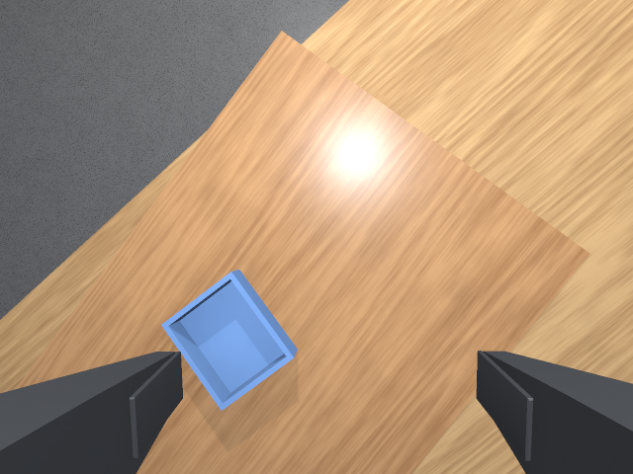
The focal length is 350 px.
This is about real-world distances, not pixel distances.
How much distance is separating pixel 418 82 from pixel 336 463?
0.40m

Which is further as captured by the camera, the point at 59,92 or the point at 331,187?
the point at 59,92

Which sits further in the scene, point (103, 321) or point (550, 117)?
point (103, 321)

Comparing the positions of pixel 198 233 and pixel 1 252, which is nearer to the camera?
pixel 198 233

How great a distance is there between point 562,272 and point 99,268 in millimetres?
476

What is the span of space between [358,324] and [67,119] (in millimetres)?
1157

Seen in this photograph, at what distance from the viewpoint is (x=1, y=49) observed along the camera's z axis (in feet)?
3.53

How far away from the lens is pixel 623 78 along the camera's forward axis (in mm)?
334

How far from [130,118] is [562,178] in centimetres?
110.4

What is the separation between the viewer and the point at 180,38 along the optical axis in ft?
3.38

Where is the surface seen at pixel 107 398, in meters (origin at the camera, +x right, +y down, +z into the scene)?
(-0.044, 0.034, 0.072)

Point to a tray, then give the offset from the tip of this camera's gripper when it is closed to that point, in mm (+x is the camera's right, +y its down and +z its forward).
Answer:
(229, 339), offset (-93, 64, 253)

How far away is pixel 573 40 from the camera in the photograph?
0.34 metres

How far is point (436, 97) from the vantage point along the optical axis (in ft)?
1.14

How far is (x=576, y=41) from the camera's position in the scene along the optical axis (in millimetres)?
338

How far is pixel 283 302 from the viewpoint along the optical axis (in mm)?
357

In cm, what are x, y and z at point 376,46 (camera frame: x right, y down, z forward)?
(6.1, -19.5, 35.4)

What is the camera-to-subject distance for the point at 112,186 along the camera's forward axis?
3.411 feet
